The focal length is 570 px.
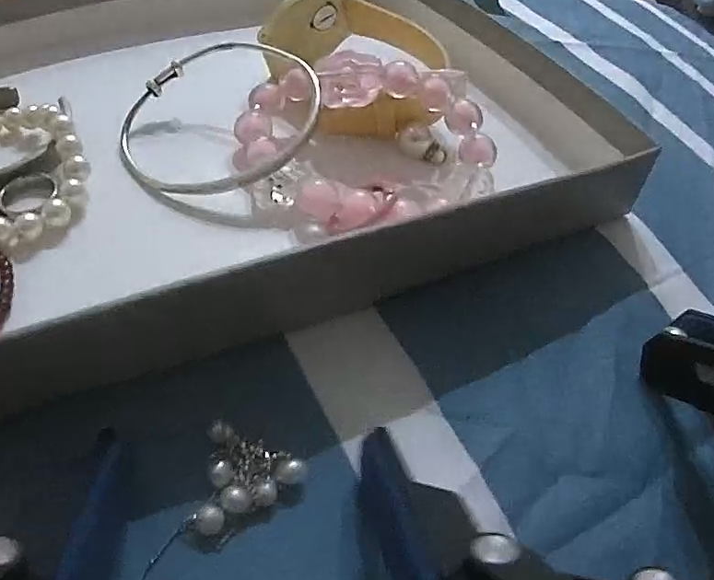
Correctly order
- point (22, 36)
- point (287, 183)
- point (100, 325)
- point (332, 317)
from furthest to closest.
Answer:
1. point (22, 36)
2. point (287, 183)
3. point (332, 317)
4. point (100, 325)

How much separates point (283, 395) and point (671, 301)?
146 millimetres

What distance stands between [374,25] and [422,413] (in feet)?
0.544

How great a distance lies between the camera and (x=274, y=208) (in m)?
0.177

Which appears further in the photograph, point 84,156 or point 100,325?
point 84,156

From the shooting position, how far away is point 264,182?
0.603 ft

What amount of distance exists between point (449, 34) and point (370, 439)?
8.84 inches

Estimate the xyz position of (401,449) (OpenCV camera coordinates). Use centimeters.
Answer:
(1.1, 3.8, 13.3)

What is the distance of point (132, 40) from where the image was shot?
24.2 centimetres

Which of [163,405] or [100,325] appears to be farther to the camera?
[163,405]

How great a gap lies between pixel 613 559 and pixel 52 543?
0.127m

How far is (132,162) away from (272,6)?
149 millimetres

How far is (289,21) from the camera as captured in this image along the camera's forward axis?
0.213 m

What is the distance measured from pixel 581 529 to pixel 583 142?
15.7cm

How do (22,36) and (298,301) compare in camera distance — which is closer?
(298,301)

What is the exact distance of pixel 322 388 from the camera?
140 mm

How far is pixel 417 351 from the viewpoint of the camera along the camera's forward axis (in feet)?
0.502

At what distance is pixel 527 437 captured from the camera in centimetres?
14.1

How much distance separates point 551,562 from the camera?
12.0 cm

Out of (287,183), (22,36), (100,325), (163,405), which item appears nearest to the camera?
(100,325)

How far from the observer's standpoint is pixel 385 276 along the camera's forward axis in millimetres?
149

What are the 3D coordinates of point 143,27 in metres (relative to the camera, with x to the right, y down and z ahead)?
(-0.101, -0.133, 0.245)

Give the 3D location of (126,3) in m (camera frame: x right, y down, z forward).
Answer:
(-0.108, -0.145, 0.238)
